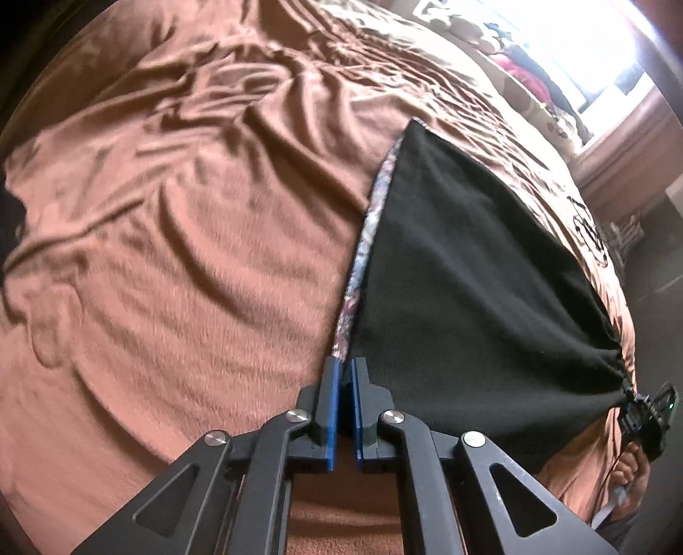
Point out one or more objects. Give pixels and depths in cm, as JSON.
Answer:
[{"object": "black pants", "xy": [461, 273], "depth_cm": 18.8}, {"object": "brown blanket", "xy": [170, 213], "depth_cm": 13.6}]

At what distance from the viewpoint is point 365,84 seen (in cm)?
29.2

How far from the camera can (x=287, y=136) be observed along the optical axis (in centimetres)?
18.7

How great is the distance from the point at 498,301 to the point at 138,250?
0.265 m

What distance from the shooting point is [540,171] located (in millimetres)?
473

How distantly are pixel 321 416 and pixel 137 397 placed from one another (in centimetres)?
9.3

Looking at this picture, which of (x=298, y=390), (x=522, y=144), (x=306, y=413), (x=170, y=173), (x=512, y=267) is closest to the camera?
(x=306, y=413)

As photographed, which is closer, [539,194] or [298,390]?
[298,390]

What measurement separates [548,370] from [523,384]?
0.042 meters

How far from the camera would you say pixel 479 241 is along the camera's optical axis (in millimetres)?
218

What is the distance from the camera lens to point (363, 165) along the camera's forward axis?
21.5 centimetres

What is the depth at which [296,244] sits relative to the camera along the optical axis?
0.529ft

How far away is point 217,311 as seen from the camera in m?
0.125

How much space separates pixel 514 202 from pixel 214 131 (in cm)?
33.6

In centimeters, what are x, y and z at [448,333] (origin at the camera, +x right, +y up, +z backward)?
(6.9, -2.5, -16.2)

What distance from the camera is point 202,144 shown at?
17.0 centimetres

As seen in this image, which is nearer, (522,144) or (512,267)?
(512,267)

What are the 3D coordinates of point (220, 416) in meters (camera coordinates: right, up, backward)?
(-0.057, -0.056, -0.104)
